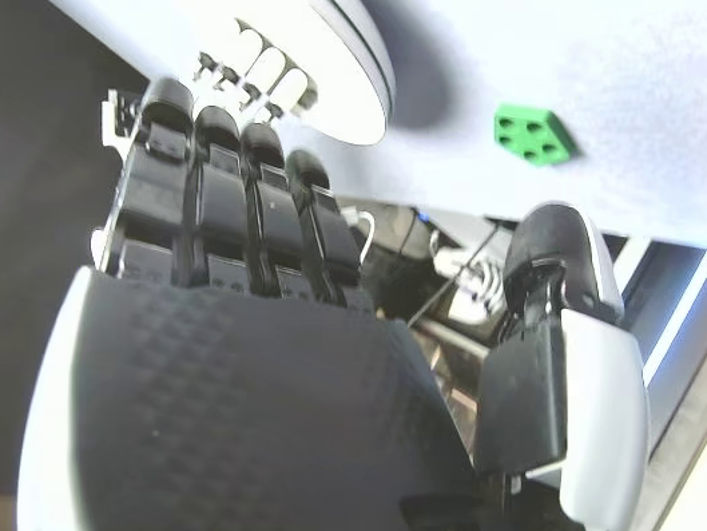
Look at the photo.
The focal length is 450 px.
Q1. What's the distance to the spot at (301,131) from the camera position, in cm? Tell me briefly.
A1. The camera sees the spot at (301,131) at a depth of 52.8 cm.

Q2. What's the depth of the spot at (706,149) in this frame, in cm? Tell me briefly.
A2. The range from the camera to the spot at (706,149) is 21.3 cm.

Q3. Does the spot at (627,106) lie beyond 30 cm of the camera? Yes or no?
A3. No

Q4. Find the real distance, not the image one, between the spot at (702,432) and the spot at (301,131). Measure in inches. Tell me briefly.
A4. As the crow flies, the spot at (702,432) to the spot at (301,131) is 19.9 in.

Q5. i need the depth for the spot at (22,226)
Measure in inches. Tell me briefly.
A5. Looking through the camera, the spot at (22,226) is about 32.3 in away.

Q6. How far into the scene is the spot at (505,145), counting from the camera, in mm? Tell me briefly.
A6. The spot at (505,145) appears at a camera distance of 296 mm.

